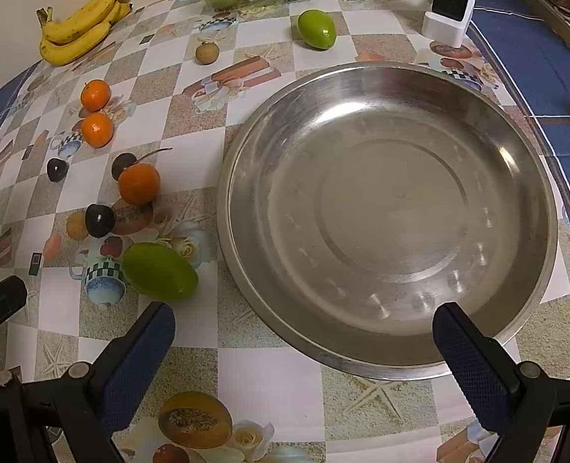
What's the distance to point <415, 272> from the camera position?
0.190 meters
What's the distance to point <78, 68> from the camera position?
0.379 meters
What's the distance to point <278, 31> from the camera position?
0.310 meters
What's the distance to point <424, 279> from the camera position?
0.187 meters
What's the distance to point <328, 333> from the camera position?
0.167 meters
What's the distance to point <240, 367> from the camera position?
0.184 meters
